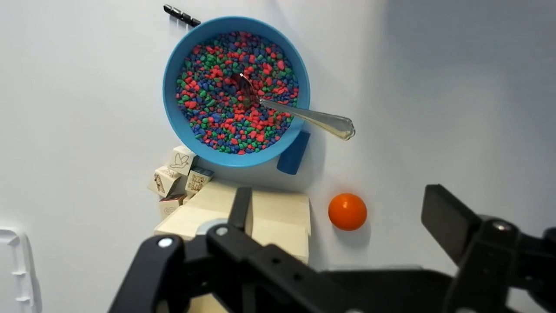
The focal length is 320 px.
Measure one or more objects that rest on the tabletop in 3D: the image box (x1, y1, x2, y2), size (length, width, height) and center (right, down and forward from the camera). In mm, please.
1. orange ball: [328, 193, 367, 231]; [50, 42, 45]; [96, 73, 443] mm

